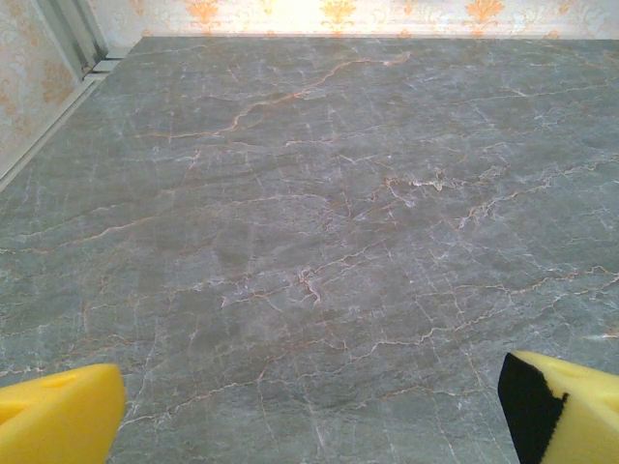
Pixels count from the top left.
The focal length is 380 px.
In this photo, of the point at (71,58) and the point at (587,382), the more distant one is the point at (71,58).
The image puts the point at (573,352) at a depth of 17.1 cm.
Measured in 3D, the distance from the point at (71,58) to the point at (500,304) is 49.1 cm.
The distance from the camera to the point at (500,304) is 18.8 cm.
